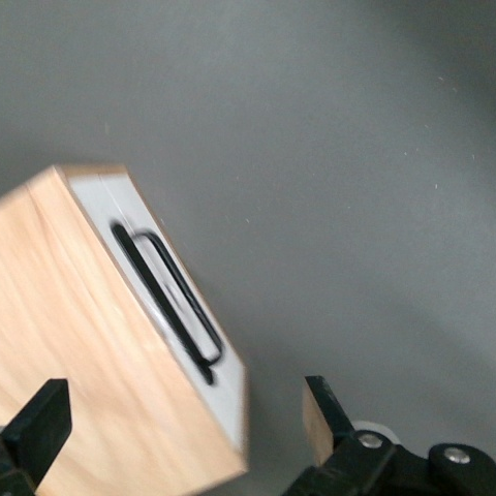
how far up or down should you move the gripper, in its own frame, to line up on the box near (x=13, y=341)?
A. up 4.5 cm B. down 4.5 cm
B.
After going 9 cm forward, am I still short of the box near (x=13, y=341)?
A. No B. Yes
B.
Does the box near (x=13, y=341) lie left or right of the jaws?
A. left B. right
A.
